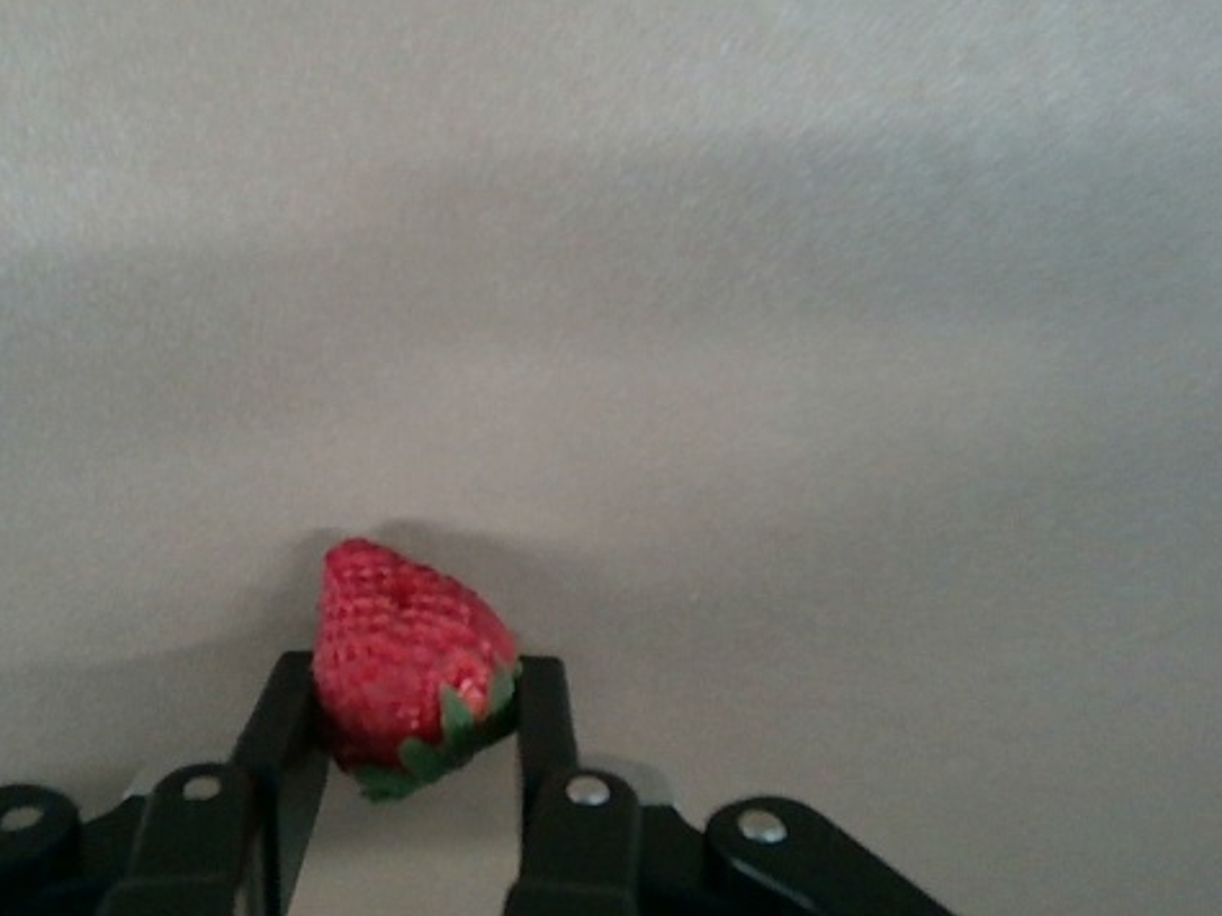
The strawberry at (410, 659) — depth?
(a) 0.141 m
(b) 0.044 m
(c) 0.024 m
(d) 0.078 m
(a)
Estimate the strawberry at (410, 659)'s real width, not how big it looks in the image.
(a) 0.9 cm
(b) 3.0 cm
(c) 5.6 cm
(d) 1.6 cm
(b)
